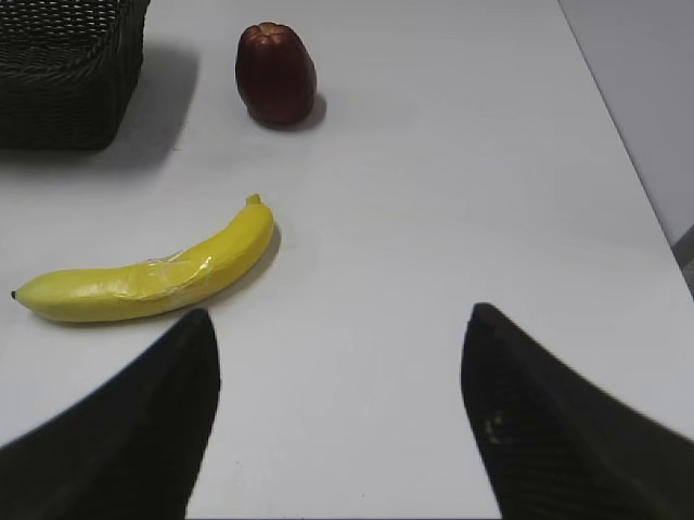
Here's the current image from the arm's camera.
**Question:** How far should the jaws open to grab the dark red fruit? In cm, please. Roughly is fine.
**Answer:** 7 centimetres

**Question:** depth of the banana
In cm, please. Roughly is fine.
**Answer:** 36 centimetres

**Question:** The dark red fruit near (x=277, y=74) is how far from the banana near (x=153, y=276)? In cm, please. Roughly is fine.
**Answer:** 21 centimetres

